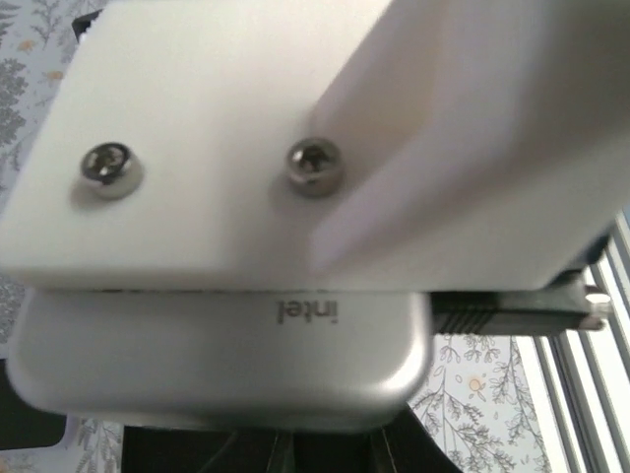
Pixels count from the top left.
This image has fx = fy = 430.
**Tell me the distance between the camera and the spot at pixel (47, 70). I need it in cm. Number only.**
48.1

**What's the camera depth reading for the spot at pixel (611, 250)? I need it in cm. Number only.**
38.2

**What's the distance from my viewpoint to the spot at pixel (456, 436)? I need it in cm. Number only.**
33.7

